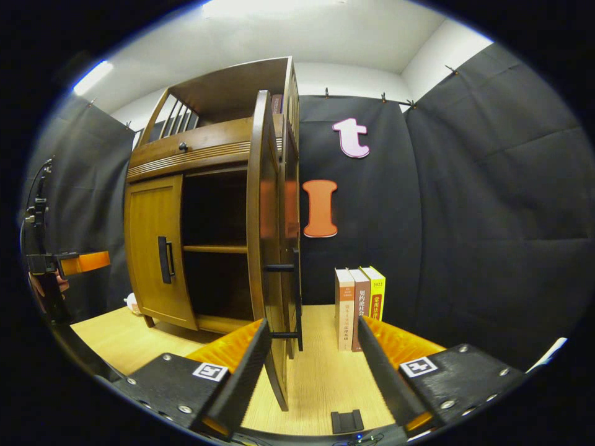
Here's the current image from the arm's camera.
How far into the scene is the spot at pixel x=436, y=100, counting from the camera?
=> Approx. 20.4cm.
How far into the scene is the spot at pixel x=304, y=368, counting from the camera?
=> Approx. 10.7cm.
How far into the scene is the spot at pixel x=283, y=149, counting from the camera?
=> Approx. 13.1cm.
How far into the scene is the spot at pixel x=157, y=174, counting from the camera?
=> Approx. 14.0cm.
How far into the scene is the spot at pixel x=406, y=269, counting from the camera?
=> Approx. 24.8cm.
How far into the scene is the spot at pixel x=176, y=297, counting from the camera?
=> Approx. 13.7cm.
